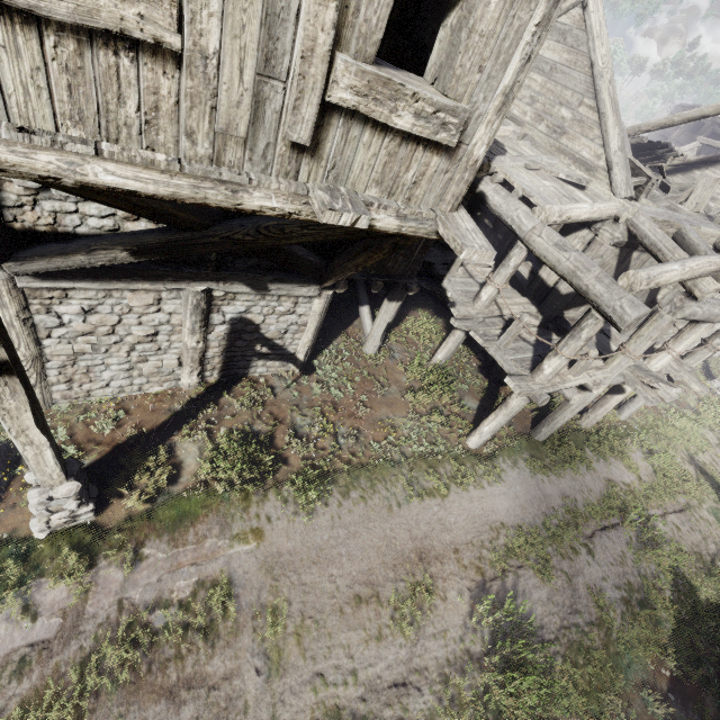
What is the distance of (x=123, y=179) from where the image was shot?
8.65ft

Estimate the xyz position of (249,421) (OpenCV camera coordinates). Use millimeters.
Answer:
(-2432, 1346, 7902)

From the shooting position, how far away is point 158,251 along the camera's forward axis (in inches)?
174

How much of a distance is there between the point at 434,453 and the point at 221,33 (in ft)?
27.5

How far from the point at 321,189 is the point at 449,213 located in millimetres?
1605

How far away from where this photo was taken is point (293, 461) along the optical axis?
301 inches

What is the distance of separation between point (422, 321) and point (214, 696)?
10324 millimetres

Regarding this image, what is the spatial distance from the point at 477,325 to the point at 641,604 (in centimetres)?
719

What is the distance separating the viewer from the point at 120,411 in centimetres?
719

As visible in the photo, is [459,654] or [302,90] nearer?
[302,90]

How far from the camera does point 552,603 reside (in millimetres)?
7277

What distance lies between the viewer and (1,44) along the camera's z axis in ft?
6.64

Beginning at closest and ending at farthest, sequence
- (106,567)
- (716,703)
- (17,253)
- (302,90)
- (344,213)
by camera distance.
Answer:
(302,90)
(344,213)
(17,253)
(106,567)
(716,703)

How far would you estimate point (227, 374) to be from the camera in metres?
8.26

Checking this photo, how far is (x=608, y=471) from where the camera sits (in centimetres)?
1042

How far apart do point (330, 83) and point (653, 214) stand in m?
9.51

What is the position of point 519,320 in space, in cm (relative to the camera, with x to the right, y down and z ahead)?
(361, -91, 817)

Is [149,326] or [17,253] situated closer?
[17,253]

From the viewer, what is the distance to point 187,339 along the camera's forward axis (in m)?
6.86

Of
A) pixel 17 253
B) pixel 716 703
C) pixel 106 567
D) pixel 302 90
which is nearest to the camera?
pixel 302 90

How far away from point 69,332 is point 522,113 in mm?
12679

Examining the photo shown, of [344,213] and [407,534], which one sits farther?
[407,534]

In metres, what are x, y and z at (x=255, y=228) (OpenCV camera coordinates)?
(-1.23, -1.55, 4.26)
